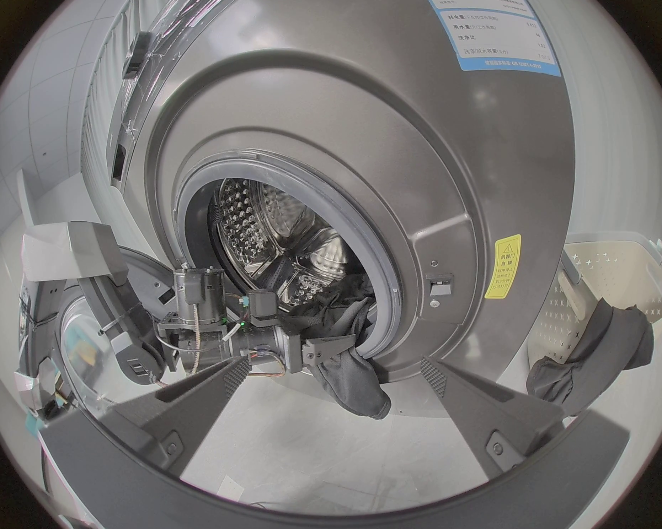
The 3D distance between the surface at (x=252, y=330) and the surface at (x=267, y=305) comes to 3.6 centimeters.
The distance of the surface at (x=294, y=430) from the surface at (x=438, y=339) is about 55.5 centimeters.
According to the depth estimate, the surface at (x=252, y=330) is 20.3 centimeters from the camera.
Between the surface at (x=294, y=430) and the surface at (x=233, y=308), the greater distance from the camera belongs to the surface at (x=294, y=430).
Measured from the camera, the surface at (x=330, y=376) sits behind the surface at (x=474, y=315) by 11.0 centimeters.
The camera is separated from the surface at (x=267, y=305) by 20.9 centimeters.
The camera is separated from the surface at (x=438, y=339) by 17.2 centimeters.
